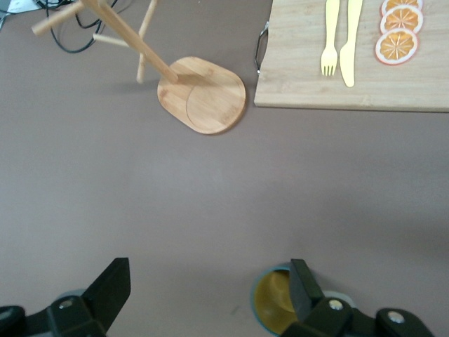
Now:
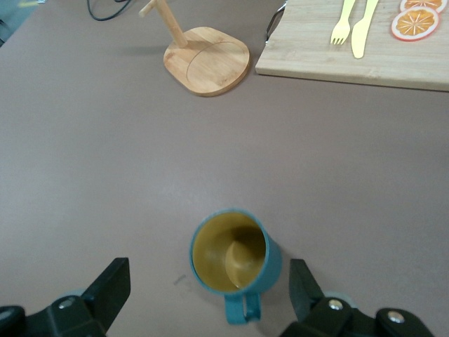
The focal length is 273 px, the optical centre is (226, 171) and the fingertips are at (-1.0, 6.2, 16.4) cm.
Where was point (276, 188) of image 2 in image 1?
[299, 218]
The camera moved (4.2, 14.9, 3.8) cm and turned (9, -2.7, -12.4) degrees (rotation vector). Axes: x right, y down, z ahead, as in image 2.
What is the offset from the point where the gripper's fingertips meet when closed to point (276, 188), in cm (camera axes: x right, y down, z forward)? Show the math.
In image 1: (299, 218)
Lens distortion: small
Without the rotation = (299, 218) rotated by (-9, 2.7, 12.4) degrees = (299, 282)
Parallax in y = 282 - 188 = 94 px
Pixels from centre = 282 - 171 = 111 px
Depth = (focal length * move down - pixels from centre * move ahead) / parallax = (273 * 14.9 - 111 * 3.8) / 94 = (4067.7 - 421.8) / 94 = 3645.9 / 94 = 38.8 cm
Right of the camera = (x - centre x) * depth / focal length = (276 - 226) * 38.8 / 273 = 7.1 cm
Down from the camera = (y - centre y) * depth / focal length = (188 - 171) * 38.8 / 273 = 2.4 cm
From the fingertips = (right, down, depth) - fingertips = (7.1, 2.4, 38.8) - (-1.0, 6.2, 16.4) = (8.1, -3.8, 22.4) cm
Between the fingers? no
